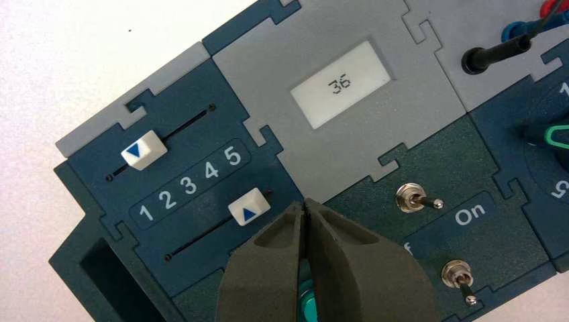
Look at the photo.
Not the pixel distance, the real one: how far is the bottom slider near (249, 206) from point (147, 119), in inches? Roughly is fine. 3 inches.
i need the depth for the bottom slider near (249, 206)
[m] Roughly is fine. 0.15 meters.
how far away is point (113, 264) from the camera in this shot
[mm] 190 millimeters.
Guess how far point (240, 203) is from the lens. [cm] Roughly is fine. 15 centimeters.
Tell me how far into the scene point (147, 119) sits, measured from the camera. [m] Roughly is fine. 0.16 meters.
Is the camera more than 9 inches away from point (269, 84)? No.
